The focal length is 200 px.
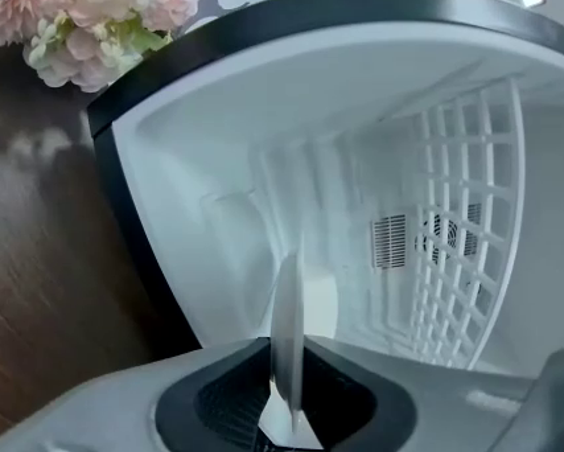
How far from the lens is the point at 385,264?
302mm

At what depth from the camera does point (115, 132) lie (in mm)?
82

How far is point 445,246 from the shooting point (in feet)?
0.57

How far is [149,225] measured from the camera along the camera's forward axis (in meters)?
0.10

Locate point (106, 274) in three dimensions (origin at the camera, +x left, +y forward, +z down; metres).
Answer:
(0.116, 0.105, 0.030)

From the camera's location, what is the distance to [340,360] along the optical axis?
2.78 inches

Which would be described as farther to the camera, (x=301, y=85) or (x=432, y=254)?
(x=432, y=254)

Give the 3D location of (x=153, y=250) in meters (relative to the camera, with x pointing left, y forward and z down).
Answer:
(0.071, 0.100, 0.013)

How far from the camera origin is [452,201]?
0.24 m

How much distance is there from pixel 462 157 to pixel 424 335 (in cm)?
24.5

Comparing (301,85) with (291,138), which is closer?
(301,85)

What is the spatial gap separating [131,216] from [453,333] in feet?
1.07

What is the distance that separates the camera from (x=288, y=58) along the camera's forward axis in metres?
0.07

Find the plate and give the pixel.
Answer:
(289, 328)

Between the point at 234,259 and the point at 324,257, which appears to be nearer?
the point at 234,259

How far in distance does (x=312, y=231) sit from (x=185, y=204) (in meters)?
0.21

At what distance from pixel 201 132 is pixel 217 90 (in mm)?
39

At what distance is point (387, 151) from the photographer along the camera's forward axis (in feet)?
0.82
